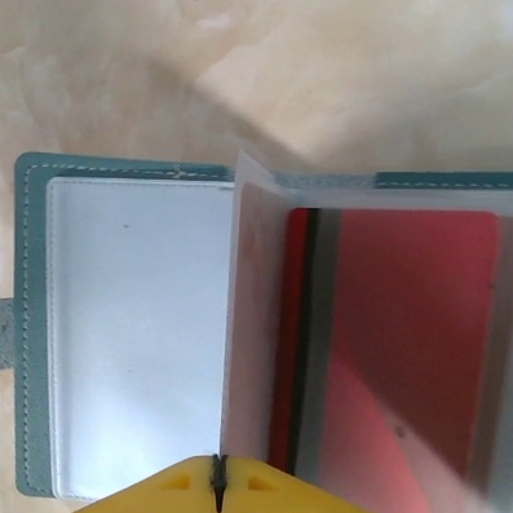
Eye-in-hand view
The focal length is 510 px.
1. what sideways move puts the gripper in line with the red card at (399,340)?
The side-to-side move that centers the gripper on the red card at (399,340) is 3.7 cm right.
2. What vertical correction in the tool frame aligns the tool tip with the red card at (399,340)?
Looking through the wrist camera, the vertical separation between the gripper's forward line and the red card at (399,340) is 1.7 cm up.
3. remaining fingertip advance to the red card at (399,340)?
Moving straight along its axis, the tool tip reaches the level of the red card at (399,340) after 2.2 cm.
